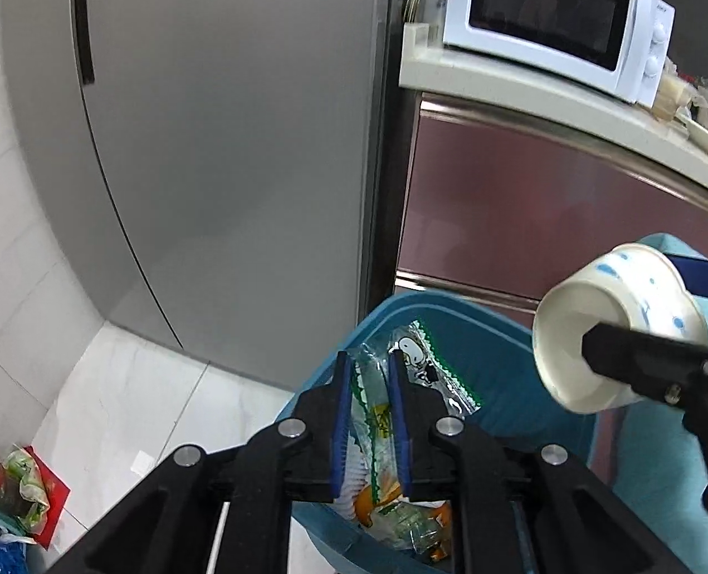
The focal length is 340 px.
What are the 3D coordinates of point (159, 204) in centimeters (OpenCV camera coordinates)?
(-34.8, -14.4, 52.8)

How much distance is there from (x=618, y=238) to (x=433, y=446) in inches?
21.90

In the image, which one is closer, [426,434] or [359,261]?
[426,434]

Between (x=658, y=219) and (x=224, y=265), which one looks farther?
(x=224, y=265)

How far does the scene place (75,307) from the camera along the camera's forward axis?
0.884 meters

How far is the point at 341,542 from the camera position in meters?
0.140

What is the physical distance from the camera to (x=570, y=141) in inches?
14.43

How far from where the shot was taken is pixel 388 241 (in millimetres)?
601

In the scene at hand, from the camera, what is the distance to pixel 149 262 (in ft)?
2.159

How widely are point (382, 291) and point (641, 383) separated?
616 mm

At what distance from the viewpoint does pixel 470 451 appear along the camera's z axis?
0.226 feet

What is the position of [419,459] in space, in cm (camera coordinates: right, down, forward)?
(1.5, 4.1, 7.3)

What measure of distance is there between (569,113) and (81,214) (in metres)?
0.984

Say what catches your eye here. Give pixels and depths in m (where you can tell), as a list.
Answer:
- white microwave [560,10]: 0.353 m
- blue trash bin [509,394]: 0.275 m
- counter [560,88]: 0.364 m
- clear plastic snack wrapper [423,361]
- grey fridge [231,138]: 0.410 m

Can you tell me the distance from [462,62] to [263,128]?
295 millimetres

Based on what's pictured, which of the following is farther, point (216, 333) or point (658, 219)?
point (216, 333)

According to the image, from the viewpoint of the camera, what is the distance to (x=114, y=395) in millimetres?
849

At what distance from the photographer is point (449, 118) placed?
406 mm
